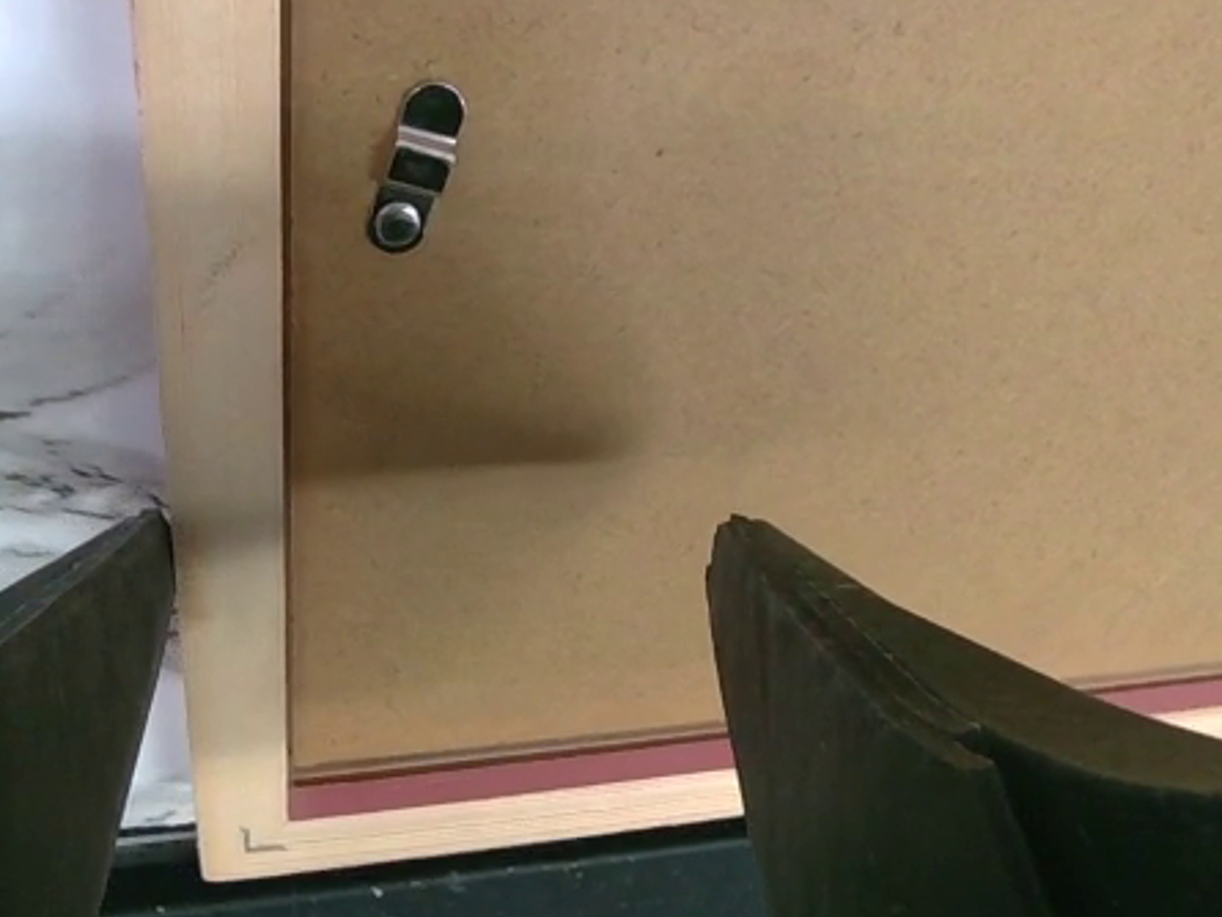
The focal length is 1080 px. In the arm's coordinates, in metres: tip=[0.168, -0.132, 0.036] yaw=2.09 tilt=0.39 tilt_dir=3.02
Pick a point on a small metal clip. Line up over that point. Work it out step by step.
Small metal clip: pixel (429, 116)
Going straight down, the gripper lands at: (426, 476)
Offset right in the picture: about 0.003 m
Offset up in the picture: about 0.054 m
Picture right, in the arm's axes = (cos(yaw), sin(yaw)) = (cos(2.09), sin(2.09)) = (-0.496, 0.868)
Picture up, in the arm's axes = (-sin(yaw), cos(yaw)) = (-0.868, -0.496)
Move = offset right * picture right + offset up * picture up = 0.003 * (-0.496, 0.868) + 0.054 * (-0.868, -0.496) = (-0.048, -0.024) m
Goal = tip + move = (0.168, -0.132) + (-0.048, -0.024) = (0.120, -0.156) m
Length of the move = sqrt((-0.048)^2 + (-0.024)^2) = 0.054 m
Lined up before the move (within 0.02 m)? 0.054 >= 0.02, so no
